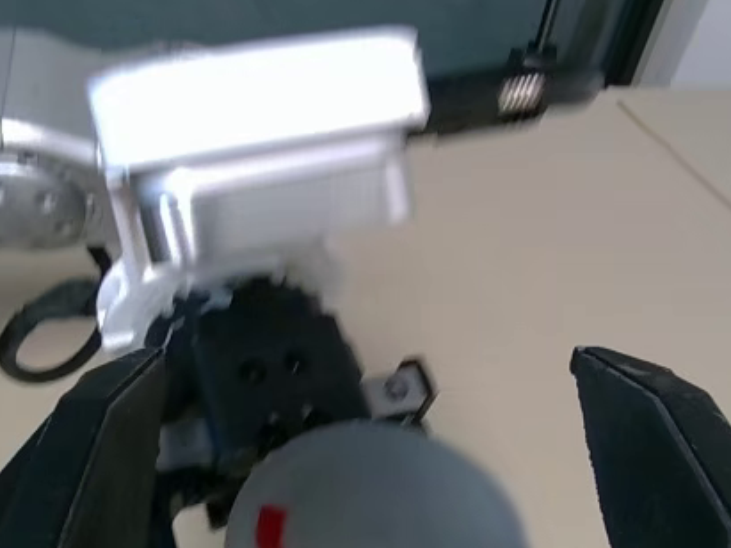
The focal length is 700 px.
camera-nearest of pixel (244, 173) and pixel (194, 6) = pixel (244, 173)
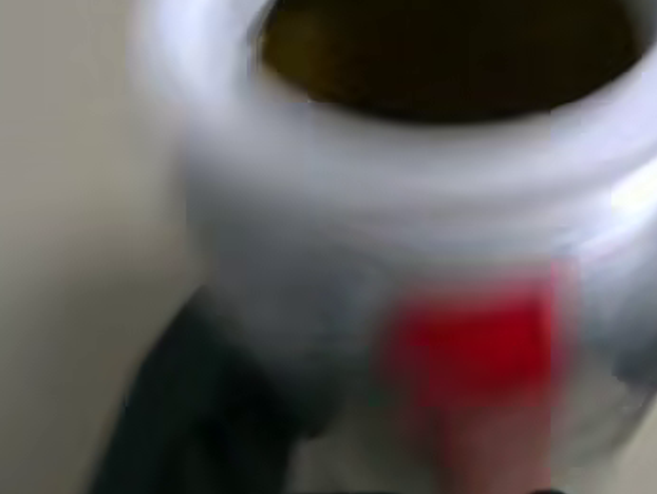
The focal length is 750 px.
camera-nearest of pixel (27, 18) and pixel (40, 413) = pixel (40, 413)
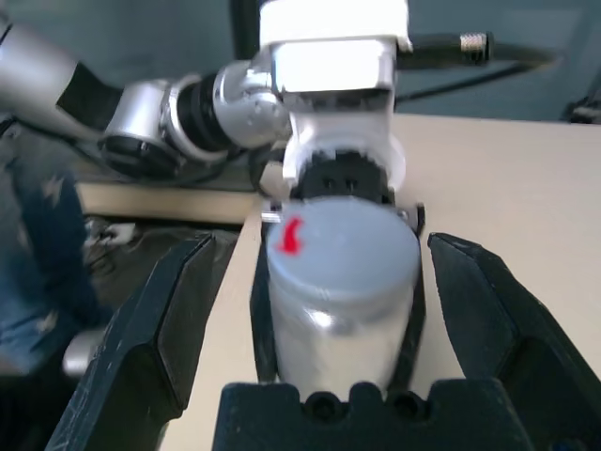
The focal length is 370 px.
camera-nearest of pixel (577, 43) and pixel (280, 24) = pixel (280, 24)
